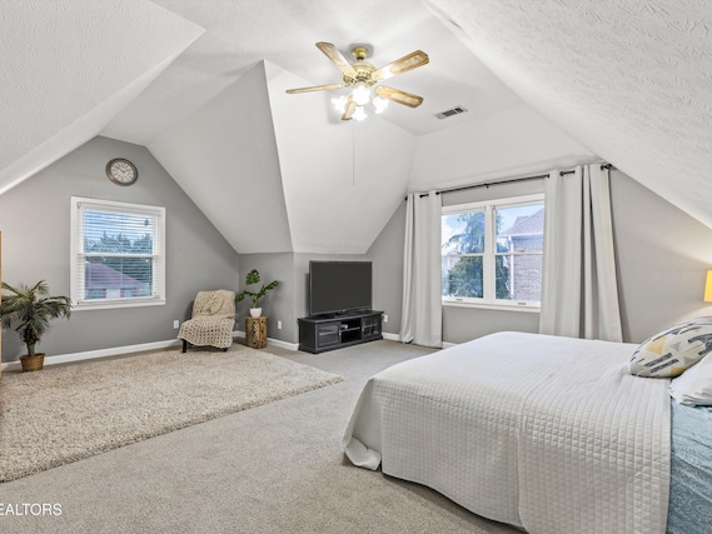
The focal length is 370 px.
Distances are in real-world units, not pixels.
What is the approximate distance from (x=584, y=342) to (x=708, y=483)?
169 cm

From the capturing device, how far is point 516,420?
1619mm

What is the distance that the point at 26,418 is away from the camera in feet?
8.82

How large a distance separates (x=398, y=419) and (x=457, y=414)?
13.6 inches

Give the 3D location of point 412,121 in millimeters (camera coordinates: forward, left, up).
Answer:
(4574, -692, 1793)

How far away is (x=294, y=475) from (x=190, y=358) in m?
2.96

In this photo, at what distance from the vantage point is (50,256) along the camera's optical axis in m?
4.27

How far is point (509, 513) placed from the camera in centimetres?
164

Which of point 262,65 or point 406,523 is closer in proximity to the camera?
point 406,523

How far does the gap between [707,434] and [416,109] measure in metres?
3.74

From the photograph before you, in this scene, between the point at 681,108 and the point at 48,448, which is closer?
the point at 681,108

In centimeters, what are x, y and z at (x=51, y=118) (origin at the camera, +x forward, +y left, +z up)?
(224, 188, 92)

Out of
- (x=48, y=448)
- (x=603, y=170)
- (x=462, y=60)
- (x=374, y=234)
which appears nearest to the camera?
(x=48, y=448)

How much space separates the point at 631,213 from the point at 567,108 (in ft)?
7.93

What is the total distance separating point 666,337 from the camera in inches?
79.4

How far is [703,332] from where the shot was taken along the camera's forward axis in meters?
1.94

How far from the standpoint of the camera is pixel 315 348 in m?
4.90

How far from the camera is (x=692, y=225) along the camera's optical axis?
3466 millimetres

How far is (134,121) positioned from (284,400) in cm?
360

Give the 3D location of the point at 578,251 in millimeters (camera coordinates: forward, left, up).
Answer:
(3938, -2347, 157)

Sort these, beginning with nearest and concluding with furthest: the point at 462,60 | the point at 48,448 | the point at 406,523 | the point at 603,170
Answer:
the point at 406,523, the point at 48,448, the point at 462,60, the point at 603,170

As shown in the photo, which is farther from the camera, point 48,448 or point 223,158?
point 223,158

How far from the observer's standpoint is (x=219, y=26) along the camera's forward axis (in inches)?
105
